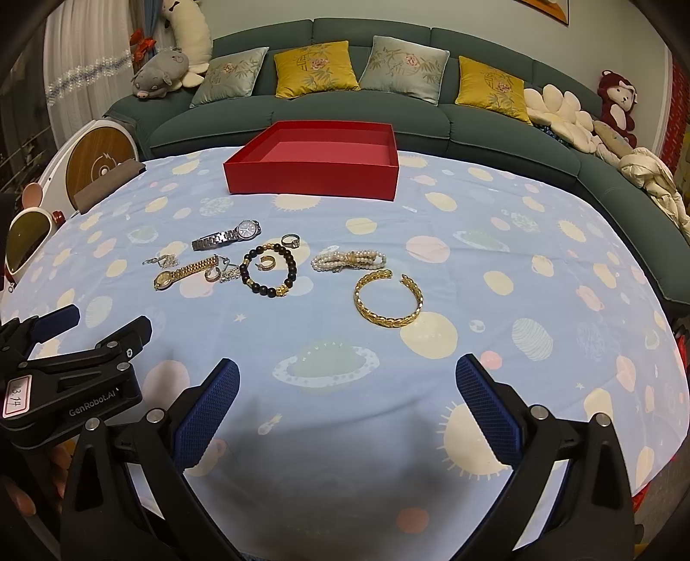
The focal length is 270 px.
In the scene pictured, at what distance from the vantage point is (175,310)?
21.0cm

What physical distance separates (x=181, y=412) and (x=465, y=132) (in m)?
1.102

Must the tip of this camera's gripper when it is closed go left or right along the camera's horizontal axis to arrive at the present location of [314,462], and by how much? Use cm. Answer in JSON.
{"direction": "left", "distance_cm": 2.0}

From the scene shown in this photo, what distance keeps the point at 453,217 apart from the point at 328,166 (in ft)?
0.560

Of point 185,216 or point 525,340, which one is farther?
point 185,216

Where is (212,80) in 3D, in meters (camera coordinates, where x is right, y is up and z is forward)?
(-0.751, 1.130, 1.039)

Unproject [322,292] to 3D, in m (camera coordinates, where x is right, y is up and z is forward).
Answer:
(-0.020, -0.011, 0.230)

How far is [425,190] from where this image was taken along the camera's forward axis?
36.0 centimetres

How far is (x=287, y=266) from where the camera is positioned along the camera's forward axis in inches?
9.73

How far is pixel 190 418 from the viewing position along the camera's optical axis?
65 millimetres

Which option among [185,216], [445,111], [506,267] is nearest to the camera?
[506,267]

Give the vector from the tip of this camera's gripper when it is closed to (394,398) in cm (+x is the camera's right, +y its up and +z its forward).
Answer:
(3.2, -4.4, 3.5)

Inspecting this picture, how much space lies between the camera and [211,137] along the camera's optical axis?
0.921 meters

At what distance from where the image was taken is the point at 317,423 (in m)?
0.152

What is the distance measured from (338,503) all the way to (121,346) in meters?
0.152

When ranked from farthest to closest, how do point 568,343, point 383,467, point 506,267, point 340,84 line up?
point 340,84
point 506,267
point 568,343
point 383,467

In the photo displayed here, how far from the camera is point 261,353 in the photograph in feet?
0.614

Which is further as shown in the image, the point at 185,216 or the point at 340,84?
the point at 340,84

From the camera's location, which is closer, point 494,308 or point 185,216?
point 494,308

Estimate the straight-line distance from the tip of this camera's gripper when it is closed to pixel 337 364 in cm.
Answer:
5.9

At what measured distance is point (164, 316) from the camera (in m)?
0.204

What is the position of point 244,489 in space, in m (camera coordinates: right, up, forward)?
(-0.062, -0.129, 0.117)

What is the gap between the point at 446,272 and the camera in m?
0.248

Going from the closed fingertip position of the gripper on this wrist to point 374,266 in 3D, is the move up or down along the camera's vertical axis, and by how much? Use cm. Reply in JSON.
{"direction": "up", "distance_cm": 5.0}

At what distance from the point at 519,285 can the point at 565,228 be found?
0.220m

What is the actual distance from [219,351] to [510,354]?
0.775ft

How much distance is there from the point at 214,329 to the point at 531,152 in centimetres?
120.8
